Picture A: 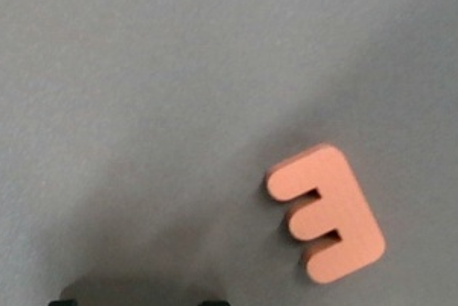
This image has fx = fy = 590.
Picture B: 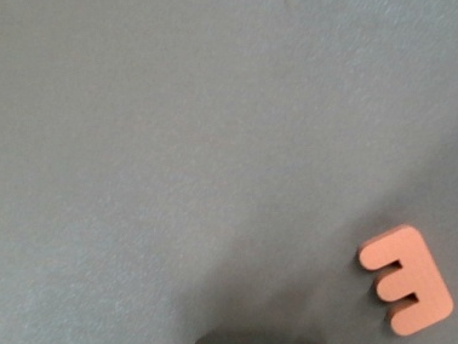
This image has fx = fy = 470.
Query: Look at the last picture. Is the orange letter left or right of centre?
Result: right
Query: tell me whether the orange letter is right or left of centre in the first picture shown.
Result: right
